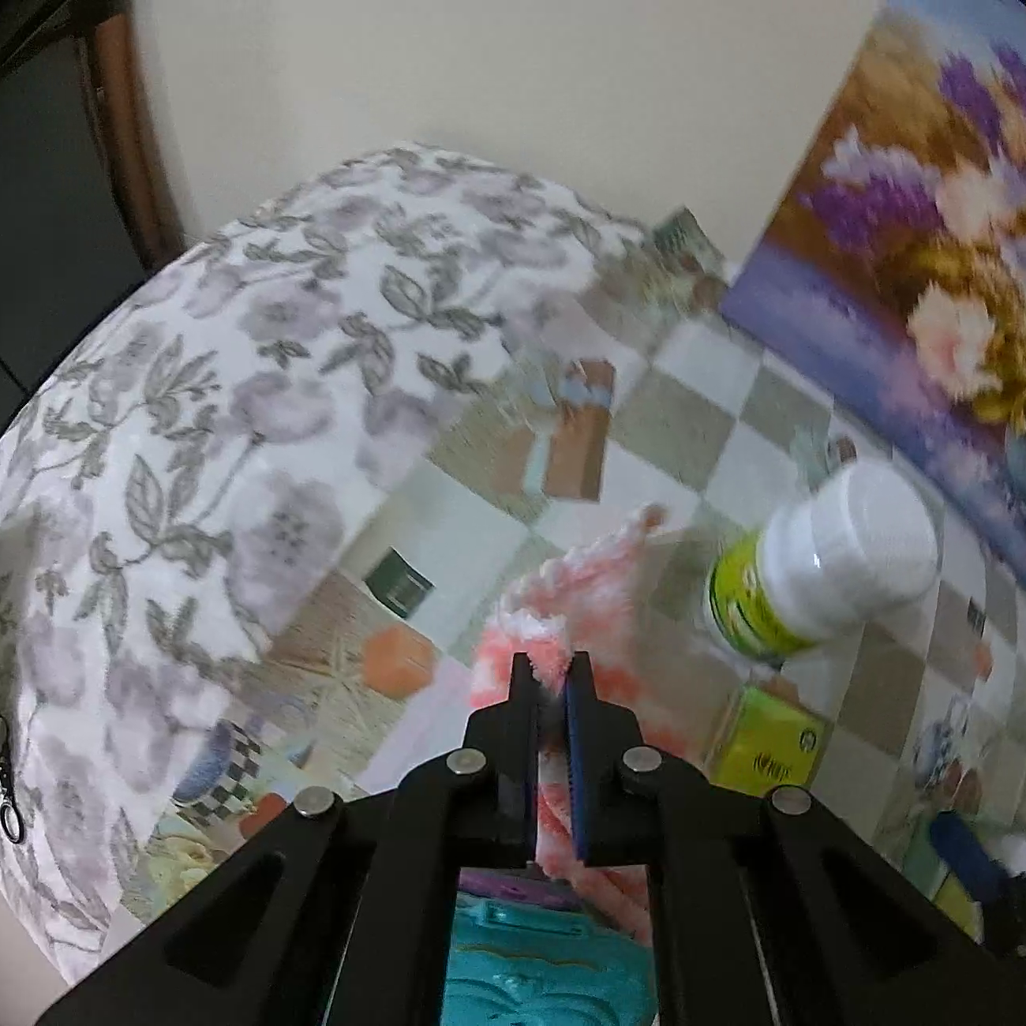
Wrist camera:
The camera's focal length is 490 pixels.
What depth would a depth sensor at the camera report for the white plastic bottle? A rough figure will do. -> 14 cm
